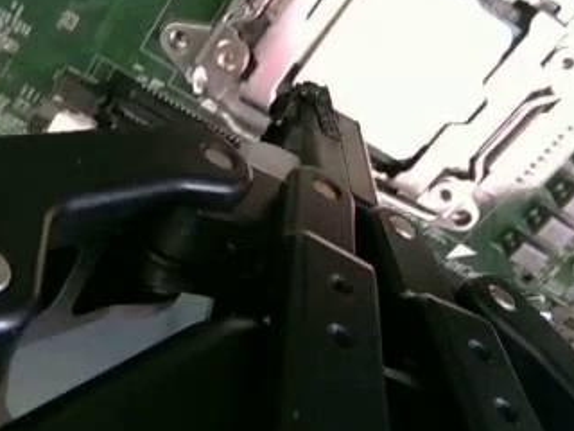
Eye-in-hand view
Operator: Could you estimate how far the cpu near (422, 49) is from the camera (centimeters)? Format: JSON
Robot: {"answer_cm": 17.2}
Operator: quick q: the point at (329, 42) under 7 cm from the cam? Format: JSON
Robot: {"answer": false}
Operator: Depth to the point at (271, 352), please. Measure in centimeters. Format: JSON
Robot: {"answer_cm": 8.3}
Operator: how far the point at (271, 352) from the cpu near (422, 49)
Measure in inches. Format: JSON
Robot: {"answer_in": 4.4}
